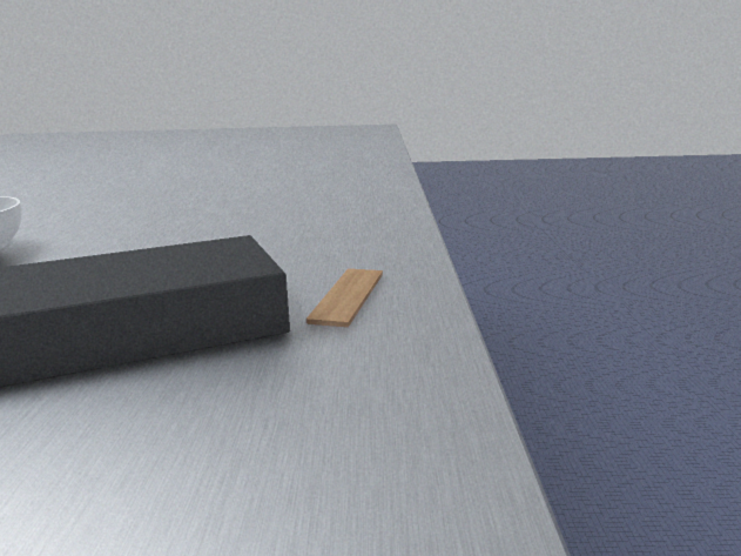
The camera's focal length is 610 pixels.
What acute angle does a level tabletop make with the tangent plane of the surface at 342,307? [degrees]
approximately 0°
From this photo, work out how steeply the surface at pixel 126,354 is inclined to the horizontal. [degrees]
approximately 90°
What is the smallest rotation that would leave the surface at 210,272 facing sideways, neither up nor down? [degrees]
approximately 90°
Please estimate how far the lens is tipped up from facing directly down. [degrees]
approximately 70°
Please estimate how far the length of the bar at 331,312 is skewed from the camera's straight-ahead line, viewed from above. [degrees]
approximately 14°
